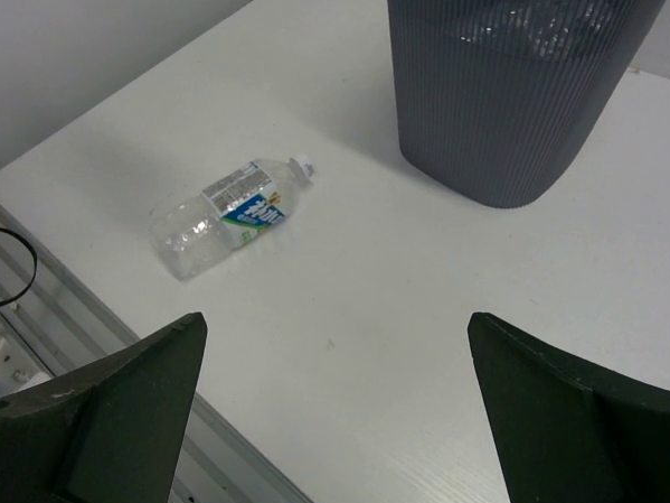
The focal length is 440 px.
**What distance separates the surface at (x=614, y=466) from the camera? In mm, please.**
69 millimetres

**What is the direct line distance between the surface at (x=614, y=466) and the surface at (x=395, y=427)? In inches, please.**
13.3 inches

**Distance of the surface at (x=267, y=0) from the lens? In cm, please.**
83.3 centimetres

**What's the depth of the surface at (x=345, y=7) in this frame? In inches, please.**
31.1 inches

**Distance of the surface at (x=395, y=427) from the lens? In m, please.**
0.385 metres

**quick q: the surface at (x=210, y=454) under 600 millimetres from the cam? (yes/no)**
Yes

